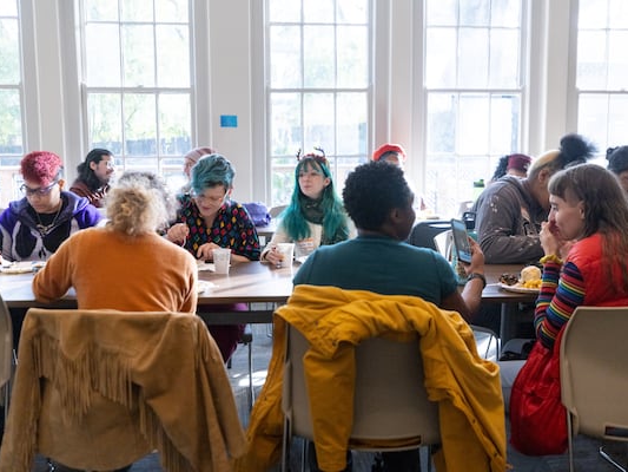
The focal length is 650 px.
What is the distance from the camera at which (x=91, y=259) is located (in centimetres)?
207

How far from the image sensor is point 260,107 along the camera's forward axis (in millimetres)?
5726

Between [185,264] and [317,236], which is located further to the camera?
[317,236]

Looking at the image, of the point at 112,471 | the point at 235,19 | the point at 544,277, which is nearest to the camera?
the point at 112,471

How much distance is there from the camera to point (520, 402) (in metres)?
2.06

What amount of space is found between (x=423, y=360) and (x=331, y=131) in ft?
14.5

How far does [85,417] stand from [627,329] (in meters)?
1.51

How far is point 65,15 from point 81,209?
297cm

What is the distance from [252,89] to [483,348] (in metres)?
3.02

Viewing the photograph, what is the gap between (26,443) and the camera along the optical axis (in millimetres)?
1759

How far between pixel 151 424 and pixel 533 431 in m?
1.16

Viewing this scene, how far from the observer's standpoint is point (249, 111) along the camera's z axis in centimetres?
557

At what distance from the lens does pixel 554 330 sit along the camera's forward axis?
200 cm

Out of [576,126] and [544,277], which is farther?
[576,126]

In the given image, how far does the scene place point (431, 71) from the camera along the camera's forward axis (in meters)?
5.83

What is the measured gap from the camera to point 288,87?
5.73 meters

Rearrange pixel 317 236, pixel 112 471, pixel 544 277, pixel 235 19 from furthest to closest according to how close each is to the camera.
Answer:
pixel 235 19, pixel 317 236, pixel 544 277, pixel 112 471

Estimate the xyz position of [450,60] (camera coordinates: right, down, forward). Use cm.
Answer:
(124, -158, 583)

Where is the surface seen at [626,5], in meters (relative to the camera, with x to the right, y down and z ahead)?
(2.84, -2.10, 5.83)

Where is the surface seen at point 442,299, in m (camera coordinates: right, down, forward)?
(0.37, 0.18, 1.86)

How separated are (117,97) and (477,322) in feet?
12.6

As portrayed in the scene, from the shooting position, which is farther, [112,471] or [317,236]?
[317,236]

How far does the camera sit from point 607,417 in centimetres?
189
